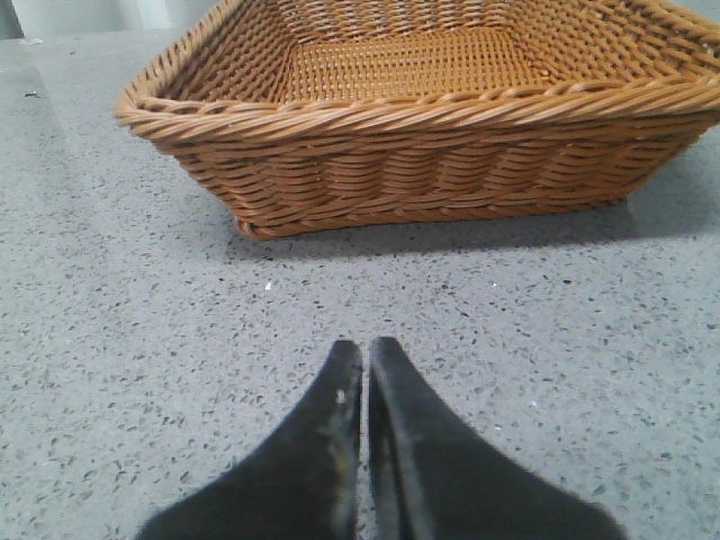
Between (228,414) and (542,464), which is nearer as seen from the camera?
(542,464)

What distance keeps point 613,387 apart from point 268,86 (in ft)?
0.88

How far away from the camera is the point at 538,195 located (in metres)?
0.23

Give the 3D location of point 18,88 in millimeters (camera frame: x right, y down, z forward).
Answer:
(-282, -131, 461)

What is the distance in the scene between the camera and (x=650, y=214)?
0.24m

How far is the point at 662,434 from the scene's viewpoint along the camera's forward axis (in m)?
0.15

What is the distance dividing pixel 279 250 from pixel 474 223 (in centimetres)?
8.6

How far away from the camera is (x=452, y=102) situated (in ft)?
0.60

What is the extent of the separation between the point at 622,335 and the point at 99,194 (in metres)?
0.26

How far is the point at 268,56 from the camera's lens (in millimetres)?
374

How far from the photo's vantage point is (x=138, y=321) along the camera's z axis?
0.682 ft

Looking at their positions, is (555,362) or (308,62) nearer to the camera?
(555,362)

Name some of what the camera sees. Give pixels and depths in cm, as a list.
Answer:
- brown wicker basket (428, 158): 20.3 cm

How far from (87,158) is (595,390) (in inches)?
11.89

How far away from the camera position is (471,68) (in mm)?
376

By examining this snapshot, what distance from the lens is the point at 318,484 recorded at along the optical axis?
6.1cm

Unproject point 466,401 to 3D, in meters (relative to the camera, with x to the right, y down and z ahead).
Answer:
(0.032, 0.046, 0.167)
